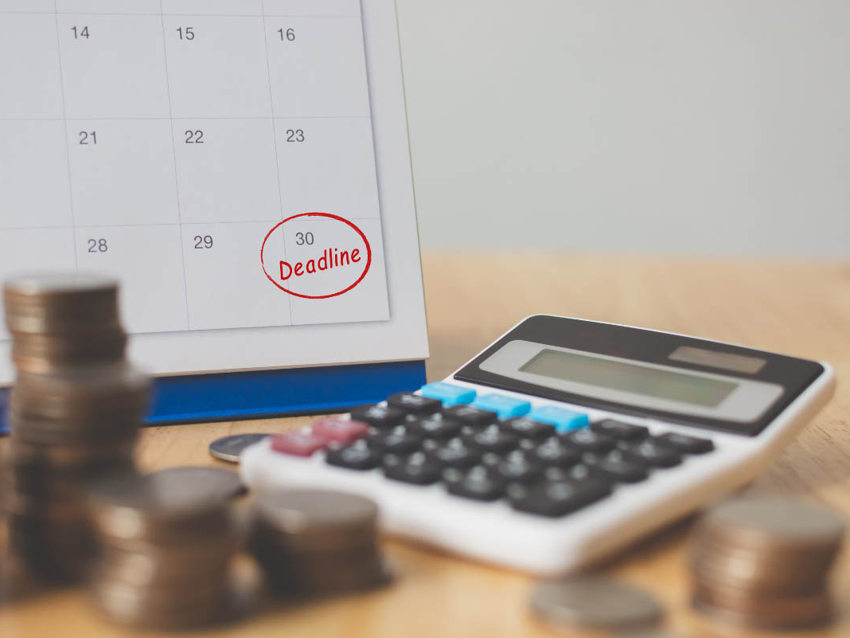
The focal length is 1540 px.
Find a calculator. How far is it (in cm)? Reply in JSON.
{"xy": [558, 443], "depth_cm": 31.5}
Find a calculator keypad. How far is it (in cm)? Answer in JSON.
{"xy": [500, 451], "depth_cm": 31.3}
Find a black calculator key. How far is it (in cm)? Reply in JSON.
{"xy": [557, 495], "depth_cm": 28.4}
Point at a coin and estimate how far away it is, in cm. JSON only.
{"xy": [165, 502], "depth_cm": 25.8}
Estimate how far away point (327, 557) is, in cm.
27.5
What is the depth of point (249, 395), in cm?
39.5
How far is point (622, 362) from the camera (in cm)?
35.8
